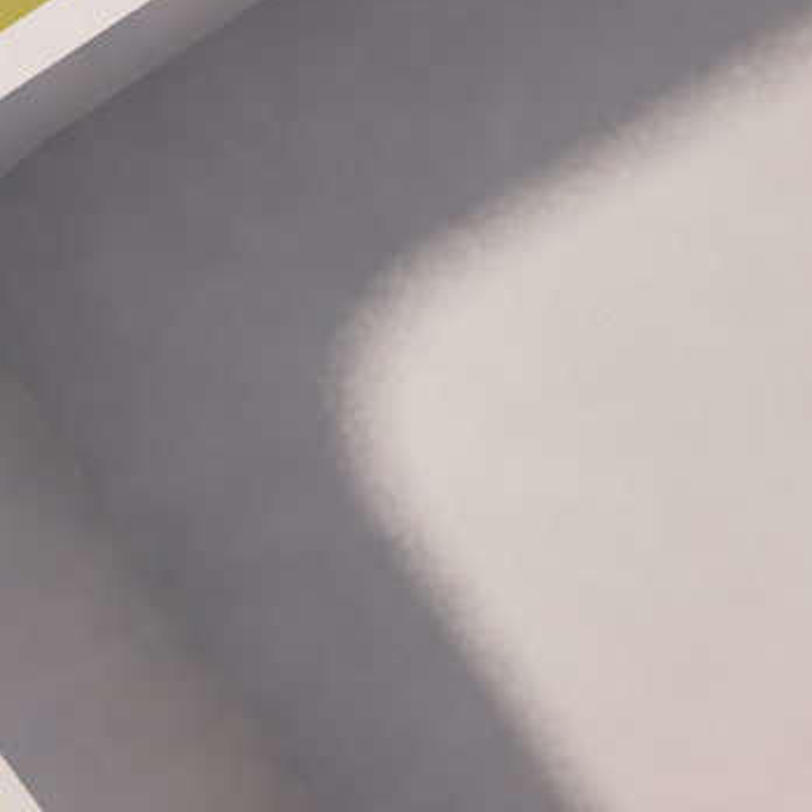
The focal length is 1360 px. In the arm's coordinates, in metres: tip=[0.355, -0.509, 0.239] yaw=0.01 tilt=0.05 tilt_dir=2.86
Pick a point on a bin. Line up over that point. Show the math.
Bin: at (596, 290)
Where the gripper would land: (526, 261)
Gap right in the image ≈ 0.015 m
Gap up in the image ≈ -0.005 m
Image right, in the arm's axes = (cos(yaw), sin(yaw)) = (cos(0.01), sin(0.01)) = (1.000, 0.010)
Image up, in the arm's axes = (-sin(yaw), cos(yaw)) = (-0.010, 1.000)
Move = gap right * image right + gap up * image up = 0.015 * (1.000, 0.010) + (-0.005) * (-0.010, 1.000) = (0.015, -0.005) m
Target = tip + move = (0.355, -0.509) + (0.015, -0.005) = (0.370, -0.514) m
Length of the move = sqrt(0.015^2 + (-0.005)^2) = 0.016 m
Lined up already (within 0.02 m)? 0.016 < 0.02, so yes
